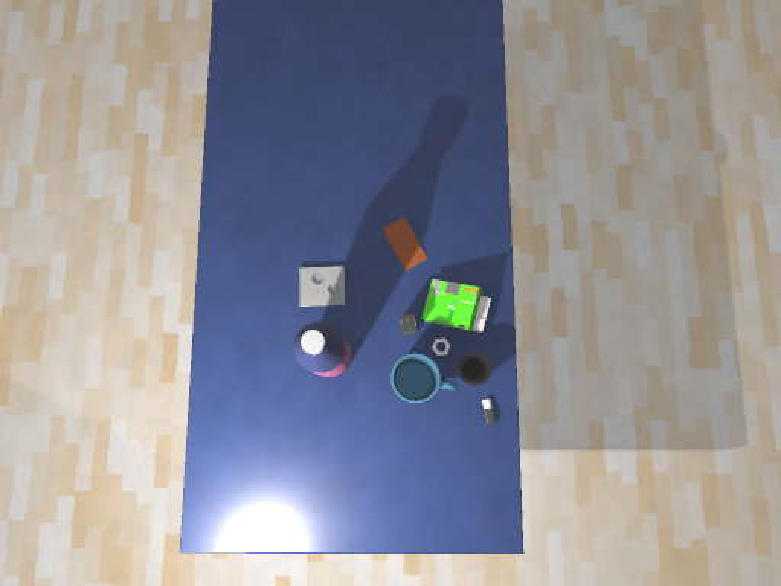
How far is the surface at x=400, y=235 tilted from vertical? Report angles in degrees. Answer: approximately 77°
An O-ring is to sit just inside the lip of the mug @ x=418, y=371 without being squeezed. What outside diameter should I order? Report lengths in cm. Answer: approximately 6.6 cm
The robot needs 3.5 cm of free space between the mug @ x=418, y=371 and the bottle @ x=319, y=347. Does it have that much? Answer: yep
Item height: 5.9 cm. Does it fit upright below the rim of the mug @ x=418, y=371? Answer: yep
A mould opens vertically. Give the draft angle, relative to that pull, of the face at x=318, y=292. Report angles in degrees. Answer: approximately 88°
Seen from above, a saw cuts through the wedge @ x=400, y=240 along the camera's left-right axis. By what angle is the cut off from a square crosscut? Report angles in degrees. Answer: approximately 27°
